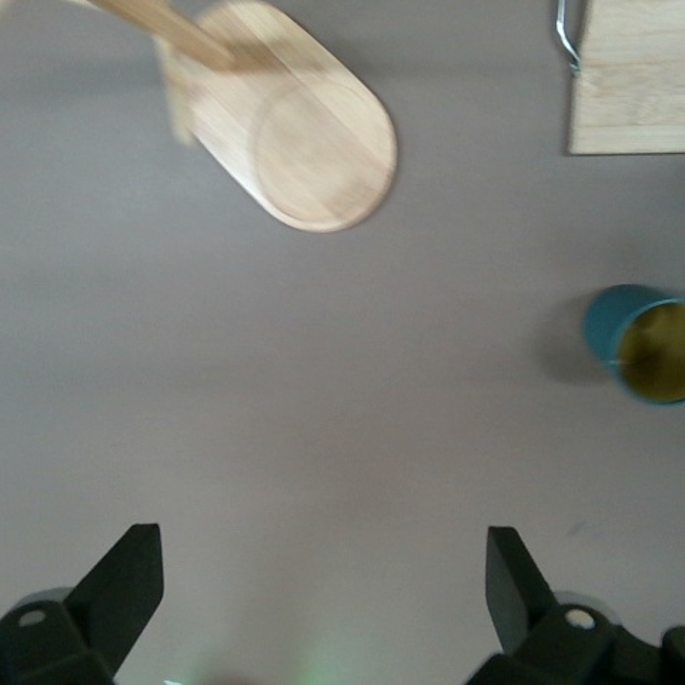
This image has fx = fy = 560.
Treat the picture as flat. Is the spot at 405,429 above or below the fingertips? above
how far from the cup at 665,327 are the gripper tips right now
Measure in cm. 42.1 cm
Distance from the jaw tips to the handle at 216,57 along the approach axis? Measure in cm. 31.7 cm
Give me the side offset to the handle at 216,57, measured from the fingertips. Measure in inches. 4.3 in to the left
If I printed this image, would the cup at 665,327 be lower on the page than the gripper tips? no
